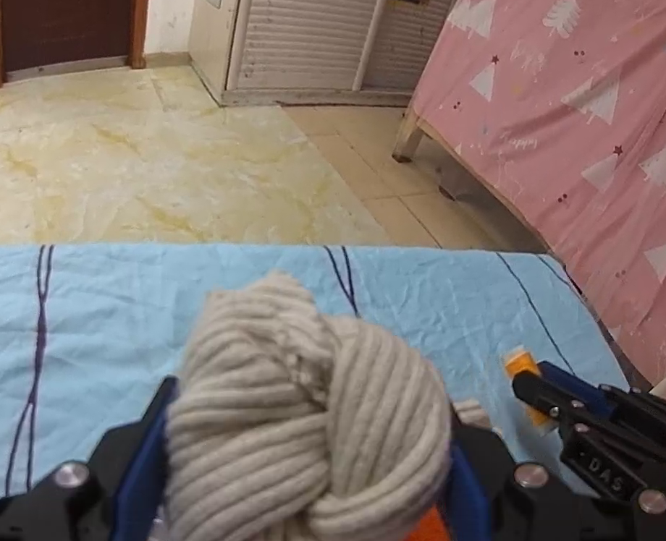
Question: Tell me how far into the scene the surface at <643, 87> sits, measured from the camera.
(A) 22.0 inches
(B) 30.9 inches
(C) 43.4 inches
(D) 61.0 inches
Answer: C

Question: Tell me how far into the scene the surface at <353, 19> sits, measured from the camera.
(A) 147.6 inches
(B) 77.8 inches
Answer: B

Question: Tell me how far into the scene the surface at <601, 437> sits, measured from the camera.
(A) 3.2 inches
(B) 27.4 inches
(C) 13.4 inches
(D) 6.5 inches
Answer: D

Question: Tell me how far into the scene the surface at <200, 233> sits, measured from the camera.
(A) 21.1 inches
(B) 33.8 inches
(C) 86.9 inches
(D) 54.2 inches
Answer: D

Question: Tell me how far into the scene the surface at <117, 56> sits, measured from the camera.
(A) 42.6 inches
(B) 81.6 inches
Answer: B

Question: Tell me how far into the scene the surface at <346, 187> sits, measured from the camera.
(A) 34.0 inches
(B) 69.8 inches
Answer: B

